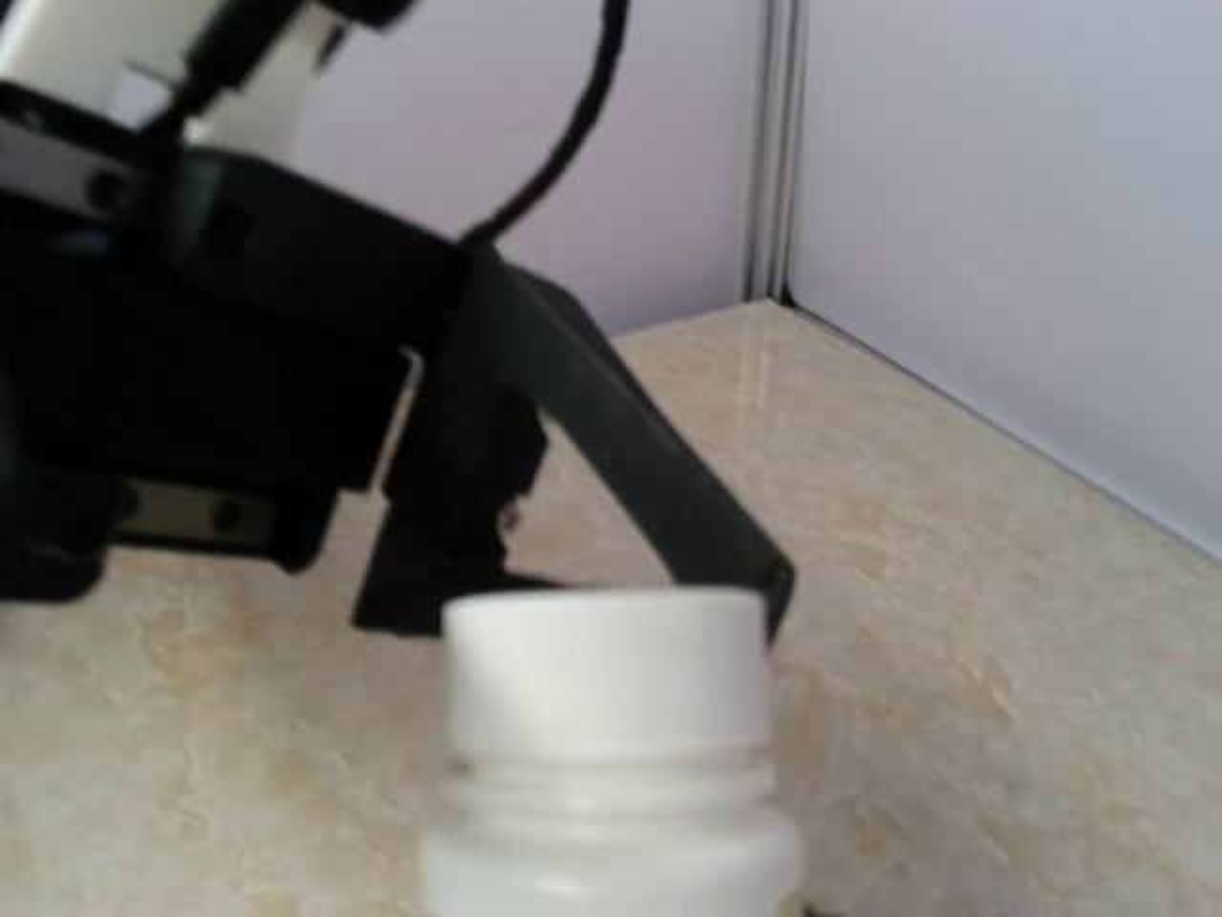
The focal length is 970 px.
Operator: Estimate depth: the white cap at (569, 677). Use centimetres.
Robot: 7.1 cm or so.
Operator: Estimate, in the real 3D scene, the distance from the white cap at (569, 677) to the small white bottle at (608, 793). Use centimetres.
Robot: approx 0.9 cm
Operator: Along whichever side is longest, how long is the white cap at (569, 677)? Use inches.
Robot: 1.0 in or so.
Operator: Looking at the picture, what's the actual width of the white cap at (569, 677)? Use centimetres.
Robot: Around 1.3 cm, I'd say.
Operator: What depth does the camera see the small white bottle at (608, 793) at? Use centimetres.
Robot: About 6.8 cm.
